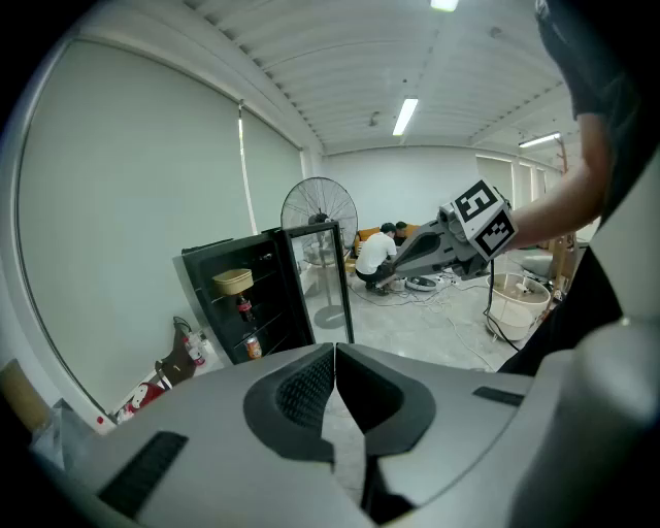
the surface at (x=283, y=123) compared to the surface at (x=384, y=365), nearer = surface at (x=384, y=365)
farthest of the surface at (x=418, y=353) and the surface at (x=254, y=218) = surface at (x=254, y=218)
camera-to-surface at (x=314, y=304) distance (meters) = 0.821
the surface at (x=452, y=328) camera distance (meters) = 1.191
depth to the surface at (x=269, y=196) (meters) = 1.863
